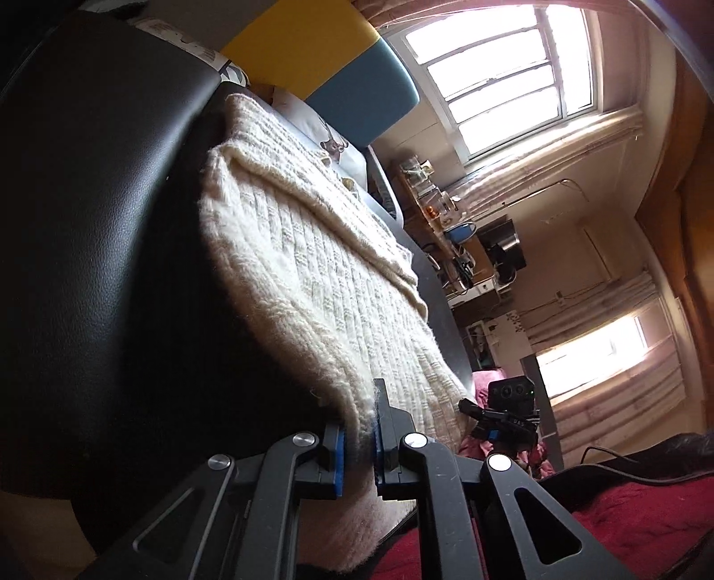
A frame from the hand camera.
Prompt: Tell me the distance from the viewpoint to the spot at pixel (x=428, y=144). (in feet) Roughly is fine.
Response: 5 feet

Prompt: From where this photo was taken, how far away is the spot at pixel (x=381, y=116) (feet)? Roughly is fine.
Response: 3 feet

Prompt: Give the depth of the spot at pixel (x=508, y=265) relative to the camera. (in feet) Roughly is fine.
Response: 8 feet

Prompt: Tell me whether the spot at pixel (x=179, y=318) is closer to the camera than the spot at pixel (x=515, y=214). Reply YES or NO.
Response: YES

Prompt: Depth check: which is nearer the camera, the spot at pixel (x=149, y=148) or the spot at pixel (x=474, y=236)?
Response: the spot at pixel (x=149, y=148)

